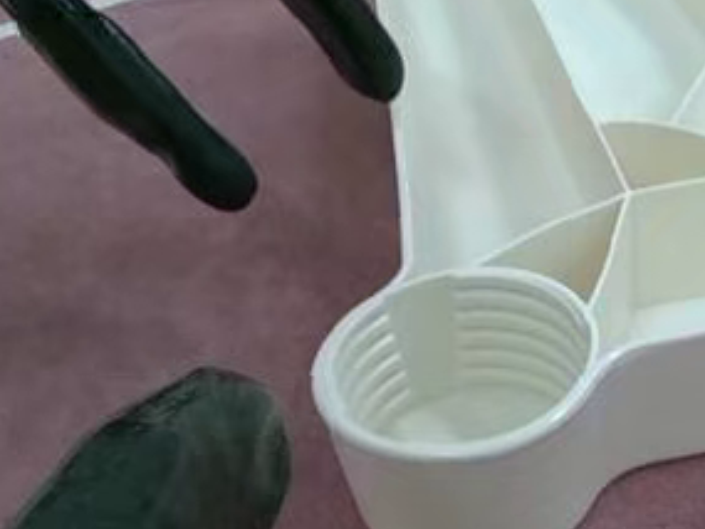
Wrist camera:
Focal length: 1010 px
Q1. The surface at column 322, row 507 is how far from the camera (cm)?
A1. Approximately 23.5 cm.

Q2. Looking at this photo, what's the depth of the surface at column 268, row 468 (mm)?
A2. Around 96 mm.

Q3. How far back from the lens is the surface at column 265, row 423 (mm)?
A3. Depth: 98 mm.

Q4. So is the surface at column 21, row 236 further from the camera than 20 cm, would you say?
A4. yes

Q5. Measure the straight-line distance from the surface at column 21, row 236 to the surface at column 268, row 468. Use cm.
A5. Somewhere around 31.2 cm.

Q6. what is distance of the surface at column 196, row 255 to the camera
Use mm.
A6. Depth: 353 mm.

